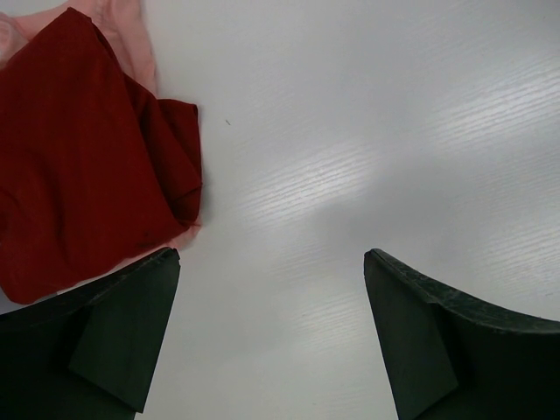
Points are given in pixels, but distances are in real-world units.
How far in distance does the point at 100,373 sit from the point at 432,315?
8.5 centimetres

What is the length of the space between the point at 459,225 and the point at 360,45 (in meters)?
0.177

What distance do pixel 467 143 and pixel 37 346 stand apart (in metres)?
0.305

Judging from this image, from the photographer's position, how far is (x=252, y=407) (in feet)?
1.169

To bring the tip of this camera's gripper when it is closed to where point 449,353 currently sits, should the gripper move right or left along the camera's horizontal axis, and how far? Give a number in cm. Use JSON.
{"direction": "right", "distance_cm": 4.1}

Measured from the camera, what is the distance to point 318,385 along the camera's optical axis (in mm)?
335

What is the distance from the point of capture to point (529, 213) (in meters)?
0.273

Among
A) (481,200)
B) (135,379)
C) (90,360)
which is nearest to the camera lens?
(90,360)

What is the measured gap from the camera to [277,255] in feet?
1.091

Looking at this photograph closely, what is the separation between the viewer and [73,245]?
1.053ft

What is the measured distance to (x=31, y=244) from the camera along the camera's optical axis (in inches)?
12.76

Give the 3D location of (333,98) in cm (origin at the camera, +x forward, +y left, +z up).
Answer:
(30.5, -4.6, 10.4)

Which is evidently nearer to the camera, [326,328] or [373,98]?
[373,98]

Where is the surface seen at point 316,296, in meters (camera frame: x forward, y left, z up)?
(0.326, -0.032, -0.077)

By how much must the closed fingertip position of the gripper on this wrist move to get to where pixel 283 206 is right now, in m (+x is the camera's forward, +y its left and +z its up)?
(0.177, -0.006, 0.024)

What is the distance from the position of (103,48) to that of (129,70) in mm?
44

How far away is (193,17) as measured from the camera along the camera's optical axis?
0.331 metres

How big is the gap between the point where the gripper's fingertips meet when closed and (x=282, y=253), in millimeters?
183

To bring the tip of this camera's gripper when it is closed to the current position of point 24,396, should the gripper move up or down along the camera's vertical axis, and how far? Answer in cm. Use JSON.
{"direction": "down", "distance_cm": 1.8}

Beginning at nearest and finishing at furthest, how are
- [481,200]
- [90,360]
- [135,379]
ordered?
[90,360] < [135,379] < [481,200]

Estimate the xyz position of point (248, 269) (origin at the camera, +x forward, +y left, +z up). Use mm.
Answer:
(342, 33, -55)

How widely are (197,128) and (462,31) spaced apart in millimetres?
246

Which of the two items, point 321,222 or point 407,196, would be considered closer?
point 407,196

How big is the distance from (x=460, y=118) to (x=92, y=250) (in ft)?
1.137

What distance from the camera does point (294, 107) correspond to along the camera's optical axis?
1.032ft

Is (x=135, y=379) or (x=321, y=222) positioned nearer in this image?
(x=135, y=379)

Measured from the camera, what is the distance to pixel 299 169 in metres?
0.319
